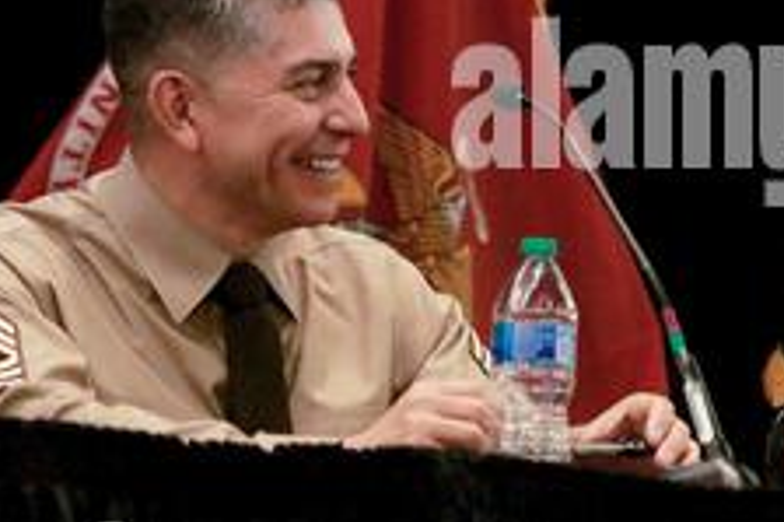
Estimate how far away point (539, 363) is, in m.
5.92
